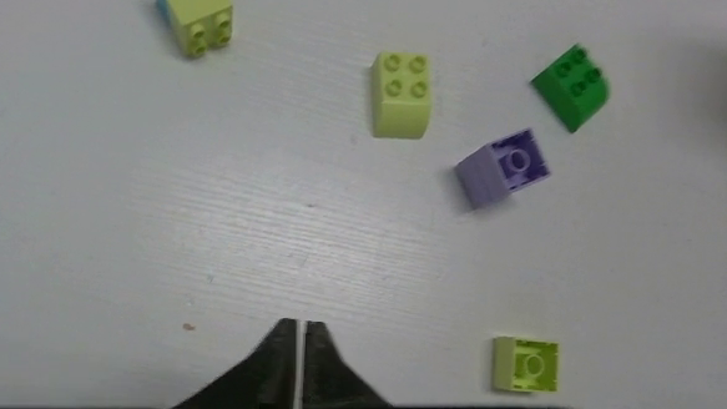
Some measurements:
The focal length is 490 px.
The camera depth at the blue-and-yellow-green brick at pixel (x=193, y=0) is 26.5 centimetres.
From the lens, the purple lego is about 28.5 centimetres away.
To line up with the purple lego, the gripper must shift right.
